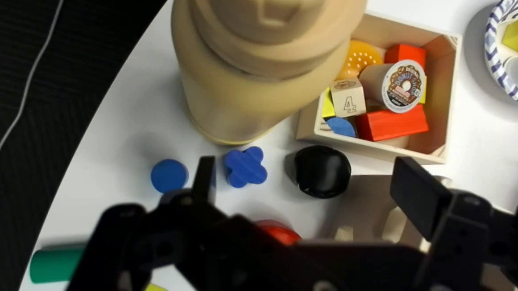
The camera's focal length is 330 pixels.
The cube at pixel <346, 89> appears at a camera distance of 32.6 cm.
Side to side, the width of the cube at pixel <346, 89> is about 3.0 cm.
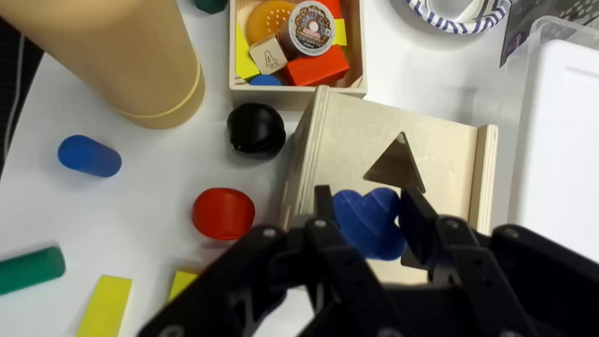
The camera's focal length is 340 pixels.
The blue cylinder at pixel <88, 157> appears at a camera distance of 28.5 cm.
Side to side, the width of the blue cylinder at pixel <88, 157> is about 2.8 cm.
